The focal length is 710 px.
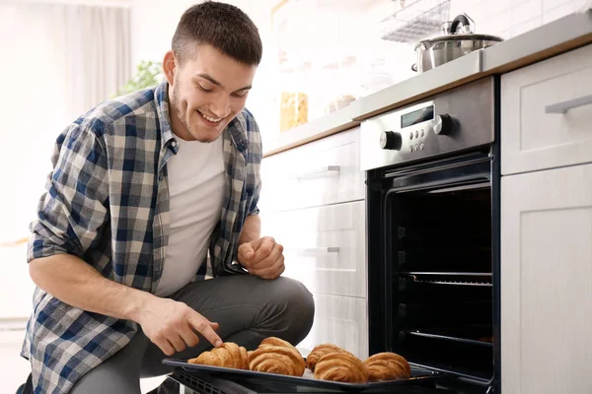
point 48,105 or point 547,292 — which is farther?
point 48,105

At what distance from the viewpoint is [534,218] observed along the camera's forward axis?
1353 mm

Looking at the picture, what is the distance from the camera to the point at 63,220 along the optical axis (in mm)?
1643

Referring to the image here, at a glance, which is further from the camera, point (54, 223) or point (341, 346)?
point (341, 346)

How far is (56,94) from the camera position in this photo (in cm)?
609

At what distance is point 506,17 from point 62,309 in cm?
166

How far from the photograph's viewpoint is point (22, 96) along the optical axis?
19.6ft

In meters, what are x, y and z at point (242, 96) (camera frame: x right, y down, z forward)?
(-0.13, -0.24, 1.69)

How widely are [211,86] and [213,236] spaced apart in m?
0.49

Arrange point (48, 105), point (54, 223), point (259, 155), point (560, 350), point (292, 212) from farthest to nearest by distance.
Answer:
point (48, 105) → point (292, 212) → point (259, 155) → point (54, 223) → point (560, 350)

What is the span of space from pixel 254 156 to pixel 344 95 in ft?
2.70

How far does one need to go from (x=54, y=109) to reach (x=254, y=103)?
96.5 inches

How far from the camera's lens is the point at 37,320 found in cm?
172

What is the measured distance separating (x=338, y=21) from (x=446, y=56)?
71.8 inches

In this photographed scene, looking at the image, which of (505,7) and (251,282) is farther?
(505,7)

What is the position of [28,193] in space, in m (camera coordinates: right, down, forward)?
(-2.21, -0.03, 5.88)

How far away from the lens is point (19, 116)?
5.94 m

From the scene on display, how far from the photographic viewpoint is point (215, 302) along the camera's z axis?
6.14 ft

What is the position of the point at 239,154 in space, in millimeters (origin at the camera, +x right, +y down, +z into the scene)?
(-154, -116, 1930)

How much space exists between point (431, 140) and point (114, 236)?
2.58ft

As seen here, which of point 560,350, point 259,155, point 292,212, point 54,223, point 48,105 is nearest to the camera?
point 560,350

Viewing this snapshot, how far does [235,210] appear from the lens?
74.8 inches

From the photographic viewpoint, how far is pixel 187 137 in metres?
1.86
